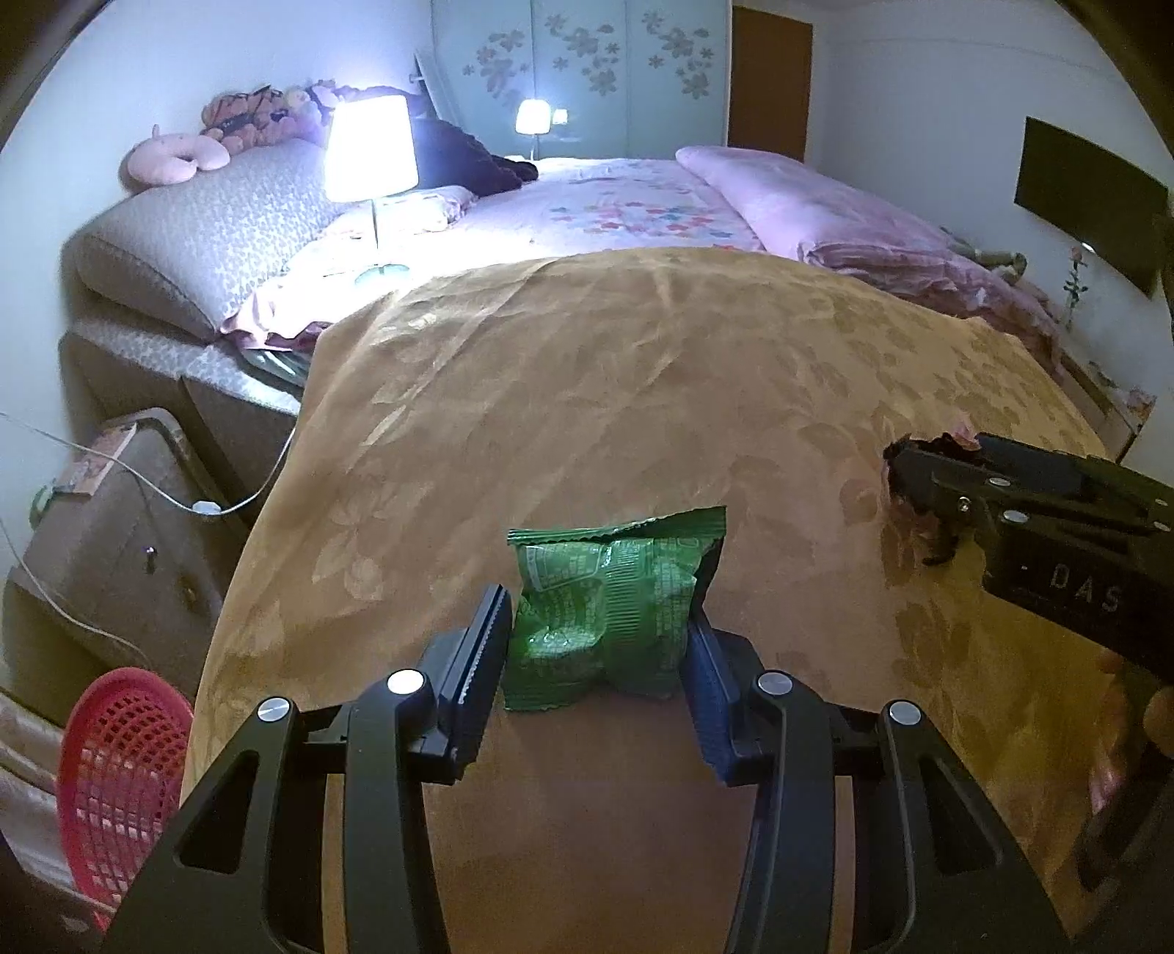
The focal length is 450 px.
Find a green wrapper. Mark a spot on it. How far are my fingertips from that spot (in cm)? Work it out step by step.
Where the fingertips would meet: at (586, 607), depth: about 13.1 cm
Green wrapper: at (605, 601), depth: about 10.8 cm
Forward = object depth - fingertip depth = 10.8 - 13.1 = -2.3 cm
Right of the fingertips: about 0.5 cm
Down from the fingertips: about -0.7 cm
Total distance = sqrt(forward^2 + right^2 + down^2) = sqrt((-2.3)^2 + 0.5^2 + (-0.7)^2) = 2.5 cm
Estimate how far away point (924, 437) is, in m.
0.18
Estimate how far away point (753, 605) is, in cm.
12.8
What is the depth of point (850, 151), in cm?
236.6
